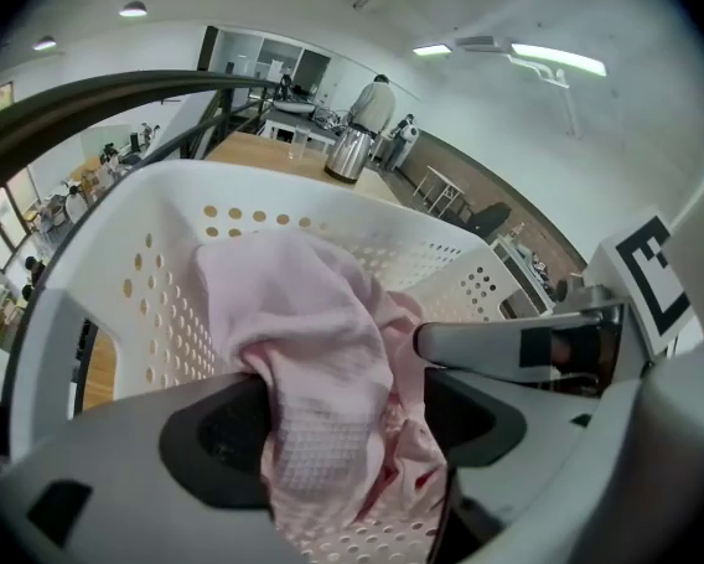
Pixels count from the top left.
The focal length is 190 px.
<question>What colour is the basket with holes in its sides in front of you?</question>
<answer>White</answer>
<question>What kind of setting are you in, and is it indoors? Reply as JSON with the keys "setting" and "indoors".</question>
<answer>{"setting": "large room with tables and people", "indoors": true}</answer>
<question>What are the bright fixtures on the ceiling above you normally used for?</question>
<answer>They are used to light up the room.</answer>
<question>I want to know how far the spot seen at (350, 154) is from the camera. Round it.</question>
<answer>59 centimetres.</answer>
